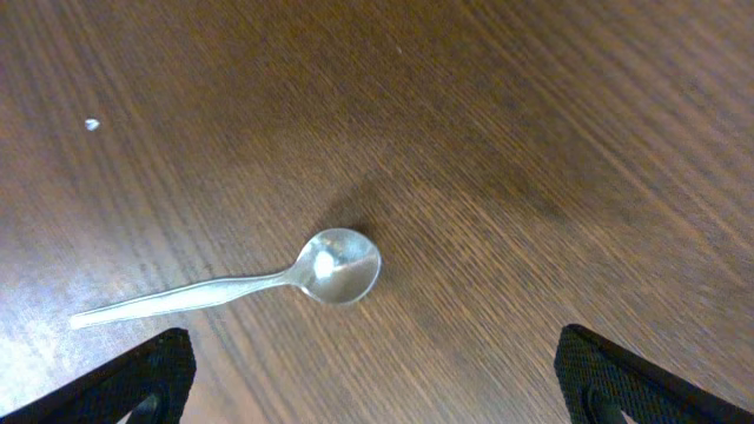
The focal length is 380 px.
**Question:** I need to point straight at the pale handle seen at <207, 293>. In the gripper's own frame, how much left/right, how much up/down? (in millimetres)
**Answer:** To center the pale handle seen at <207, 293> on the tool axis, the gripper moves 68 millimetres to the left and 25 millimetres down.

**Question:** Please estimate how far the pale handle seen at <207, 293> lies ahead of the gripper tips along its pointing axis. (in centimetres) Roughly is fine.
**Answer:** The pale handle seen at <207, 293> is 5 centimetres ahead.

